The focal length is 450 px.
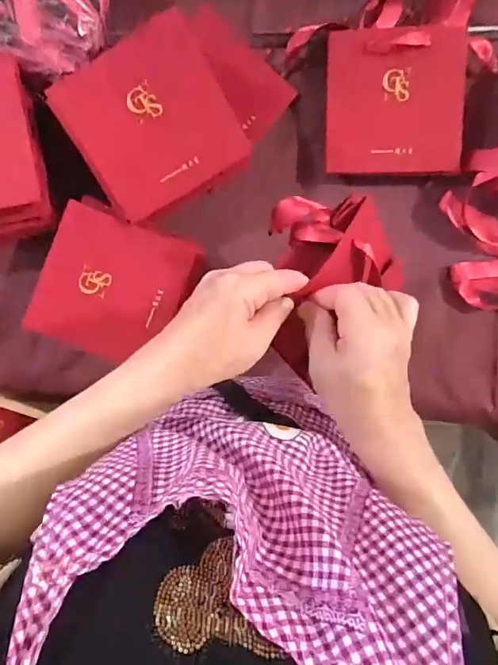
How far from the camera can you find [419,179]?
496 millimetres

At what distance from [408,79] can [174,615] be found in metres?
0.515

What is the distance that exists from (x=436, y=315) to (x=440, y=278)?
4.2 cm

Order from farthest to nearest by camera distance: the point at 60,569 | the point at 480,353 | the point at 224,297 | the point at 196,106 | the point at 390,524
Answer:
the point at 480,353 → the point at 196,106 → the point at 224,297 → the point at 390,524 → the point at 60,569

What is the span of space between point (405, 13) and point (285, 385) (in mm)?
434

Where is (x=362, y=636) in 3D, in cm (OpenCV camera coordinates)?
(4.6, 12.3, 18.4)

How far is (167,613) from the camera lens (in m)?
0.188

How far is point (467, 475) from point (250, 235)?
3.562 ft

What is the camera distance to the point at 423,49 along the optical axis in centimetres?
47.0

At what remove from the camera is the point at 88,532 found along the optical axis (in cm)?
20.8

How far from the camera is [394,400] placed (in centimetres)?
31.1

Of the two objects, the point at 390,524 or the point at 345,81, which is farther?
the point at 345,81

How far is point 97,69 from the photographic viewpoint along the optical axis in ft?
1.348

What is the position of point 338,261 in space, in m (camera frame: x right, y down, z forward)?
(0.070, -0.056, 0.356)

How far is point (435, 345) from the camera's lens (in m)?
0.514

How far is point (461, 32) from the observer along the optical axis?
0.472 metres

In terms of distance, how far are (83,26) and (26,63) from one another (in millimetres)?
68

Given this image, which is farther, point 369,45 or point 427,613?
point 369,45

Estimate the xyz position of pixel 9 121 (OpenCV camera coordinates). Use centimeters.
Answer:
(-23.0, -20.4, 43.6)

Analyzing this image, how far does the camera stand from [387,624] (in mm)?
204

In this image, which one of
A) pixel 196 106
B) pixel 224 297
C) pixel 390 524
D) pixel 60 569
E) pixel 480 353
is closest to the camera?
pixel 60 569

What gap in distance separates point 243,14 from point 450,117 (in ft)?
0.841
